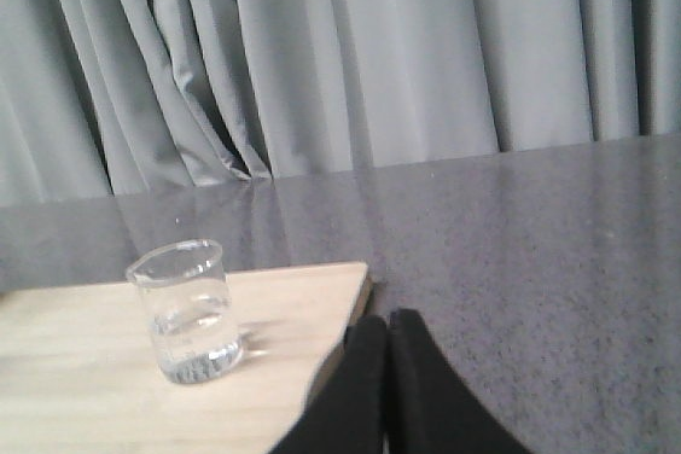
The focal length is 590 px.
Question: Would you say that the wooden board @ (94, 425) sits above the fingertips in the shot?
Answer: No.

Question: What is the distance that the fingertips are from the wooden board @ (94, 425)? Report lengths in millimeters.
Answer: 243 millimeters.

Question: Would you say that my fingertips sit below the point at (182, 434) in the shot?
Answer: No.

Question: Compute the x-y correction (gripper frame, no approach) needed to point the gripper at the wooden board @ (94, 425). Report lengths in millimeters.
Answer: 144 millimeters to the left / 138 millimeters down.

